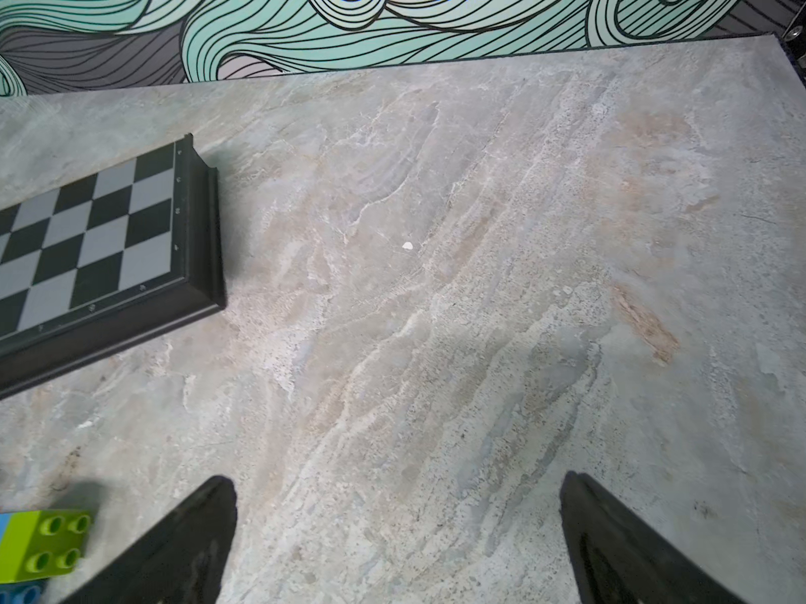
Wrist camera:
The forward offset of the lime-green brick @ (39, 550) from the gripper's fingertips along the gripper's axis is 5 cm.
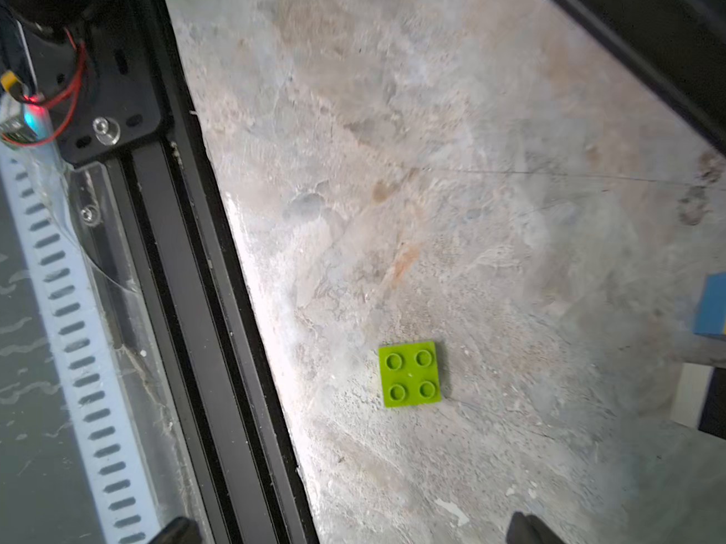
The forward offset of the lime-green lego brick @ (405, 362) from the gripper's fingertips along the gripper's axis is 12 cm.
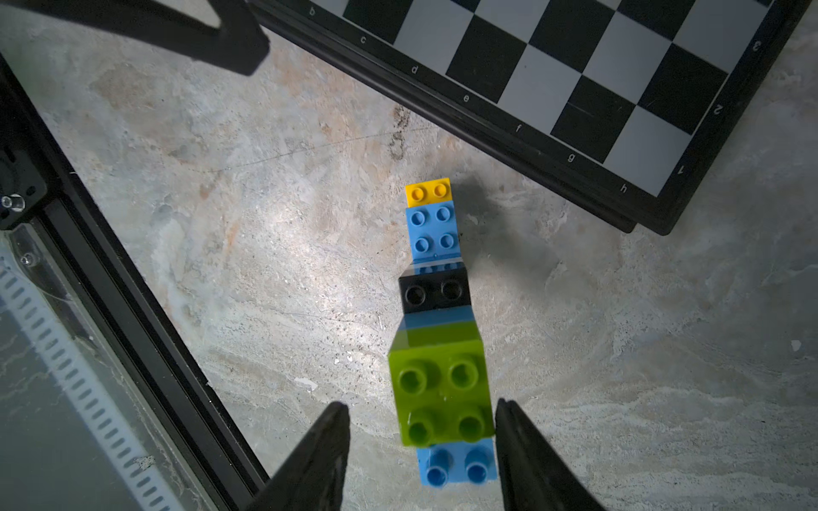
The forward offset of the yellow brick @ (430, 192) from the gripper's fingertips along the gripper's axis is 11 cm.
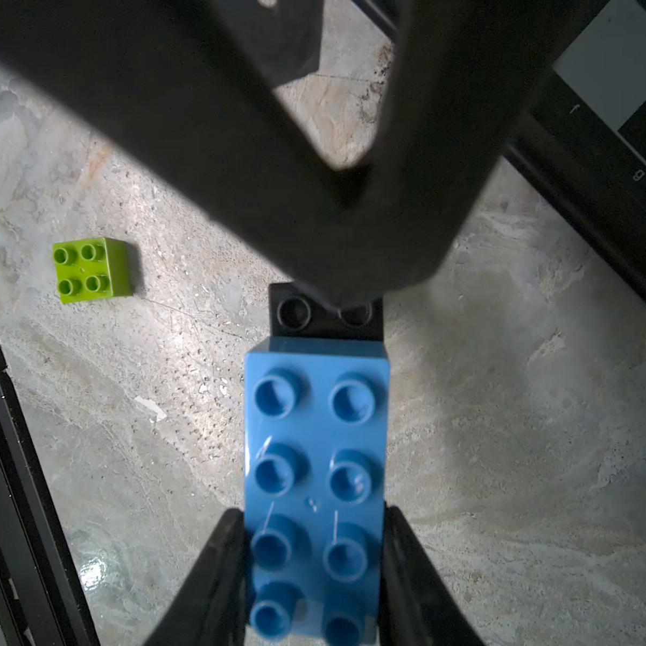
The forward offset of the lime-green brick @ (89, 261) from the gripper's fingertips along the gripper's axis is 14 cm.
